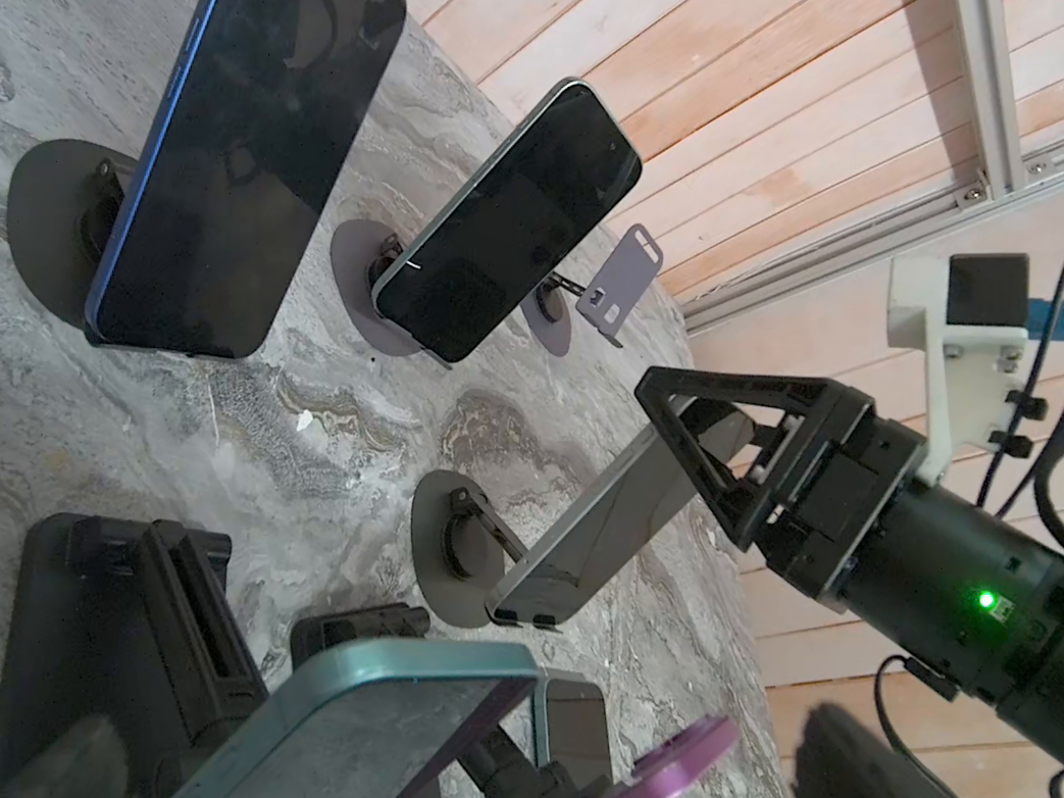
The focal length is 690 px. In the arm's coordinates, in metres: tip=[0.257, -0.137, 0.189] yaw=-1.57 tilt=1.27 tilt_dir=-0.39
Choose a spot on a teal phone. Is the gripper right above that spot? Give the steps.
Teal phone: at (348, 745)
Where the gripper would land: (225, 771)
Error right in the image ≈ 0.024 m
Error up in the image ≈ 0.006 m
Image right, in the arm's axes = (cos(yaw), sin(yaw)) = (cos(-1.57), sin(-1.57)) = (0.001, -1.000)
Image up, in the arm's axes = (-sin(yaw), cos(yaw)) = (1.000, 0.001)
Move = error right * image right + error up * image up = 0.024 * (0.001, -1.000) + 0.006 * (1.000, 0.001) = (0.006, -0.024) m
Target = tip + move = (0.257, -0.137) + (0.006, -0.024) = (0.263, -0.161) m
Length of the move = sqrt(0.006^2 + (-0.024)^2) = 0.025 m
Lined up (within 0.02 m)? 0.025 >= 0.02, so no
